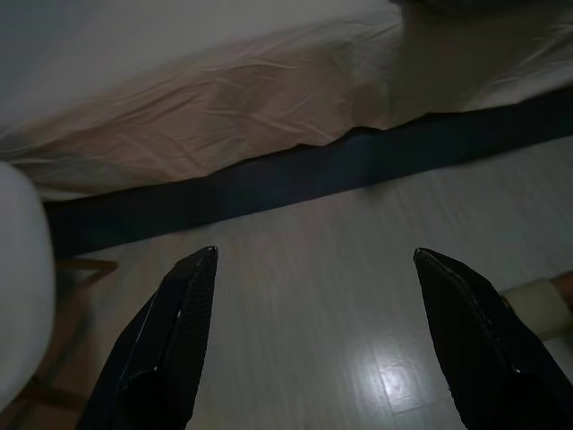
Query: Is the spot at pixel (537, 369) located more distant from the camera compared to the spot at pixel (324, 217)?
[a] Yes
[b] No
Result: [b] No
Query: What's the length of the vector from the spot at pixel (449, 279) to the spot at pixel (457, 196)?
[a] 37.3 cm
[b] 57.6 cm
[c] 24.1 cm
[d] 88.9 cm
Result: [d] 88.9 cm
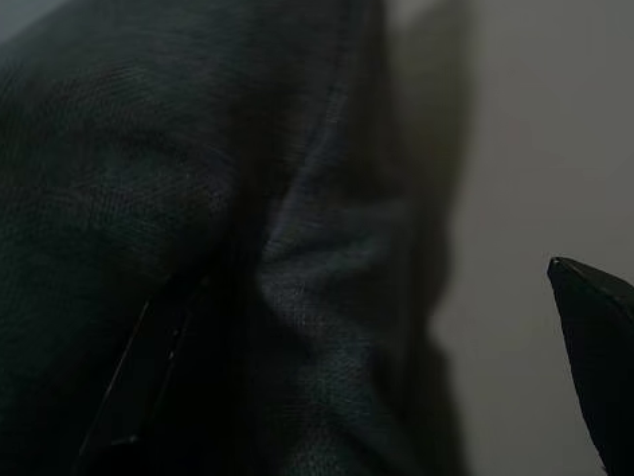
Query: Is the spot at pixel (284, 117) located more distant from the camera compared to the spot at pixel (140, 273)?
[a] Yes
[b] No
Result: [a] Yes
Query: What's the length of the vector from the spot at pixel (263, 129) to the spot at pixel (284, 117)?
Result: 0.7 cm.
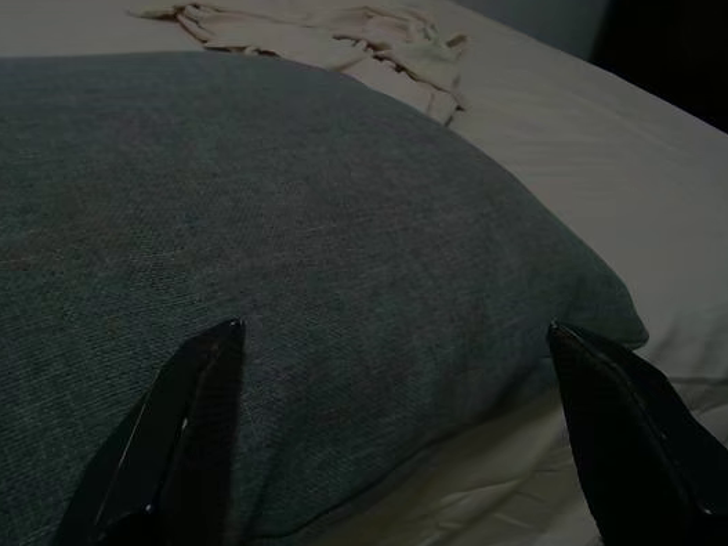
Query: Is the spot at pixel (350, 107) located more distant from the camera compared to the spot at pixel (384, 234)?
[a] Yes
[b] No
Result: [a] Yes
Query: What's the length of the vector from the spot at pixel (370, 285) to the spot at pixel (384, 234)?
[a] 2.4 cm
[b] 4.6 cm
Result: [a] 2.4 cm
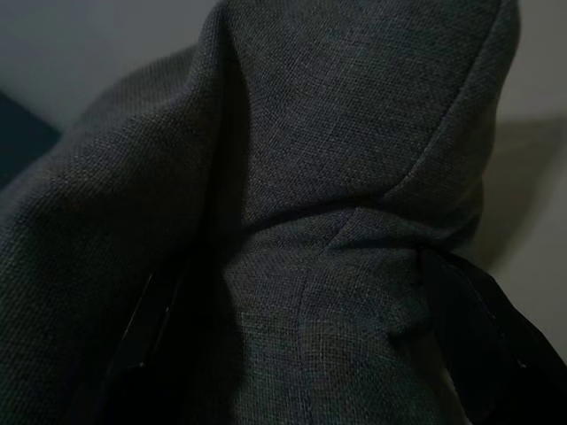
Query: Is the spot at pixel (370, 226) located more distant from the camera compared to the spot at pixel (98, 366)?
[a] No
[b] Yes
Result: [b] Yes
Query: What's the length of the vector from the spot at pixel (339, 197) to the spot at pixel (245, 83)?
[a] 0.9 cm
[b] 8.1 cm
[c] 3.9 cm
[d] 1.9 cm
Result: [c] 3.9 cm
